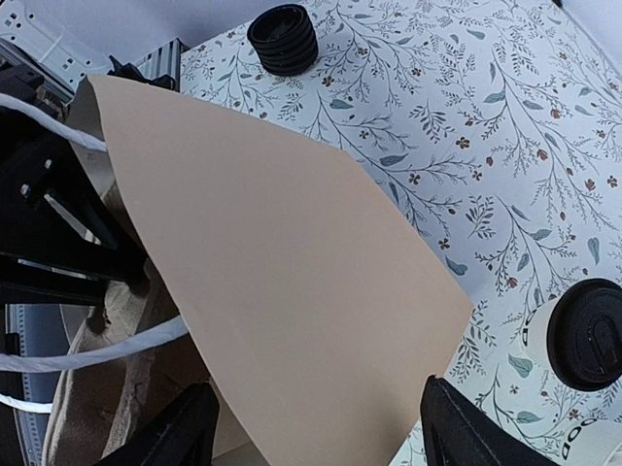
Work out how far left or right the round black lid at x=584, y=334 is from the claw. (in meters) 0.196 meters to the right
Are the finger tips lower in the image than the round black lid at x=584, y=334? yes
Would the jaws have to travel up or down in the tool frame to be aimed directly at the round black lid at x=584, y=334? down
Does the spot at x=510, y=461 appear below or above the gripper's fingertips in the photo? below
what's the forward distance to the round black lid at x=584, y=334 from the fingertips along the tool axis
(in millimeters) 64 millimeters
